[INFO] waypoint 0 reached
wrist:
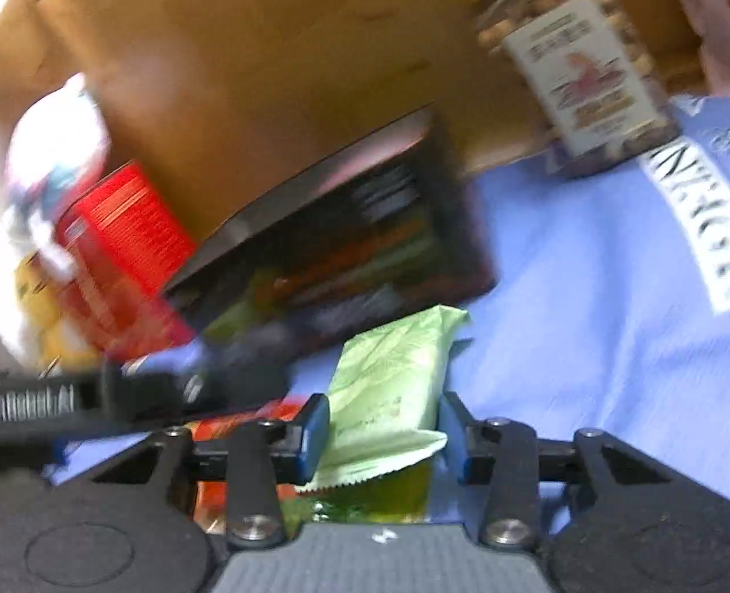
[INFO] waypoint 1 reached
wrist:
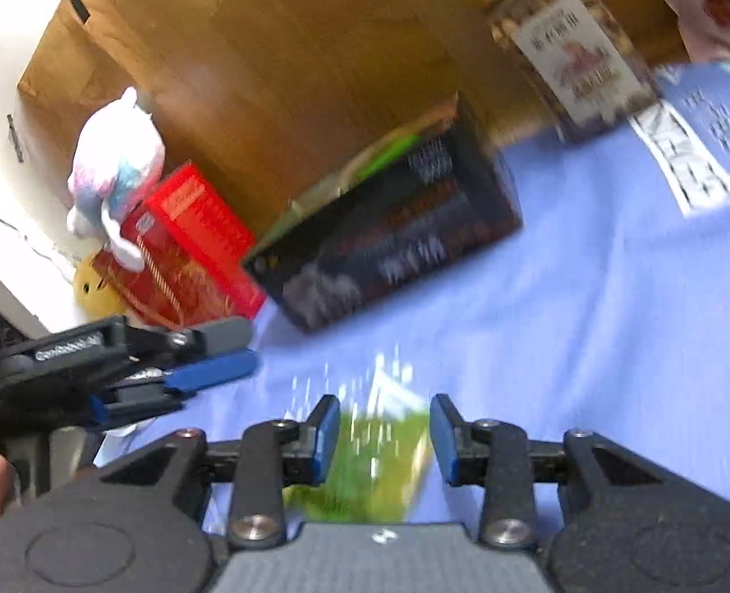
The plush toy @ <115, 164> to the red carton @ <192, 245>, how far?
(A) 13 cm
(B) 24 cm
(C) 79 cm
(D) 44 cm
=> A
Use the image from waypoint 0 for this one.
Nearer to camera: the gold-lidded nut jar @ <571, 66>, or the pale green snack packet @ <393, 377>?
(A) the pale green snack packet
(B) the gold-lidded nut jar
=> A
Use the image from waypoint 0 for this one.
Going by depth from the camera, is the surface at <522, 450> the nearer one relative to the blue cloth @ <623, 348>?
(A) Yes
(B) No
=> A
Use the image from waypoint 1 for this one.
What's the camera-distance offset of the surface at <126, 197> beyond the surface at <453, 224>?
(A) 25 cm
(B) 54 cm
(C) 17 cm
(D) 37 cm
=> C
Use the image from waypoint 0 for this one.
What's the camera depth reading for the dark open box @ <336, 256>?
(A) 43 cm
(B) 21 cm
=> B
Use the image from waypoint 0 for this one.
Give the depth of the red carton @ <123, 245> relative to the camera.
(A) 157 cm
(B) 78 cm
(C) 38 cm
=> C
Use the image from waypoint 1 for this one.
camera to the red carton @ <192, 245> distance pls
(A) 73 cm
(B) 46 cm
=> B
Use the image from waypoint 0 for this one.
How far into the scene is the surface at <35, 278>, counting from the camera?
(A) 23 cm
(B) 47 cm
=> B
